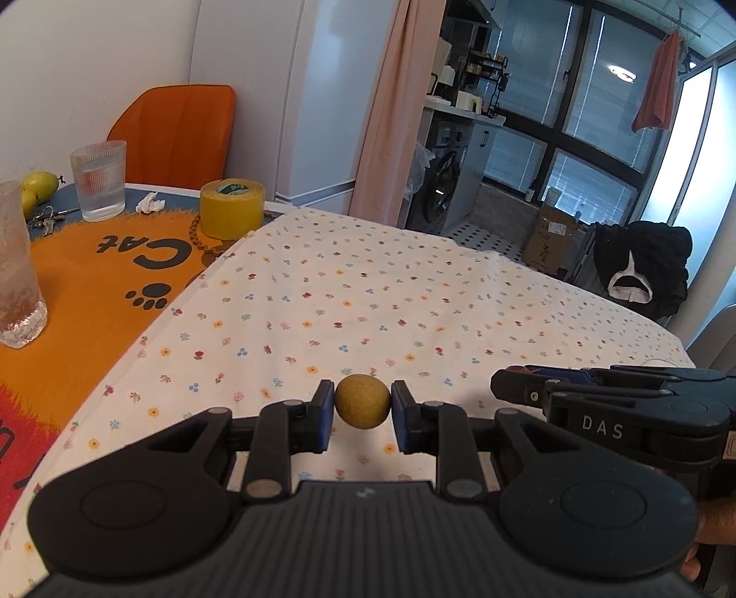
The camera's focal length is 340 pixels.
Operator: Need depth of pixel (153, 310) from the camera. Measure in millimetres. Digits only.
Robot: 253
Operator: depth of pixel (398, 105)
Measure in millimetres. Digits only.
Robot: 982
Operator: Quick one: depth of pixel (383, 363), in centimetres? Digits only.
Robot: 25.8
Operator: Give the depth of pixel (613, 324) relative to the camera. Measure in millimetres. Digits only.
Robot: 396
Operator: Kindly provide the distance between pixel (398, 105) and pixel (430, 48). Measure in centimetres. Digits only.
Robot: 25.8
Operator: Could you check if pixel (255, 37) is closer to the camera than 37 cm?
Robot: No
